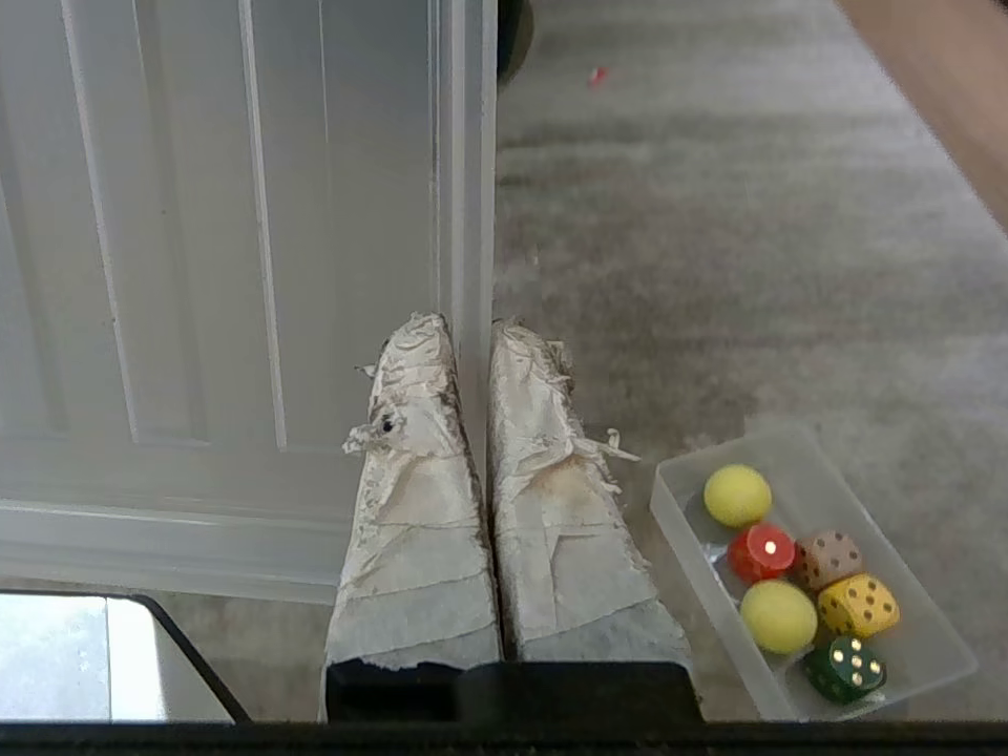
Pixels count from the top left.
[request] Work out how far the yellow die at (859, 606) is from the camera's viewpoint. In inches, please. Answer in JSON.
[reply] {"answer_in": 24.9}
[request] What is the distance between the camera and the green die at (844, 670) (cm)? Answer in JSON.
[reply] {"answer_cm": 60.9}
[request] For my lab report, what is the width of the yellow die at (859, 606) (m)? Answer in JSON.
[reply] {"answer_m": 0.067}
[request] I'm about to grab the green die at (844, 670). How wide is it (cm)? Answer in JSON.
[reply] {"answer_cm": 6.1}
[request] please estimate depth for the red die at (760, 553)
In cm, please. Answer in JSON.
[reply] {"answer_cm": 66.6}
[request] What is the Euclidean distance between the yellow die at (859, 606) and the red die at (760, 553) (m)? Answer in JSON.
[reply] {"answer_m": 0.094}
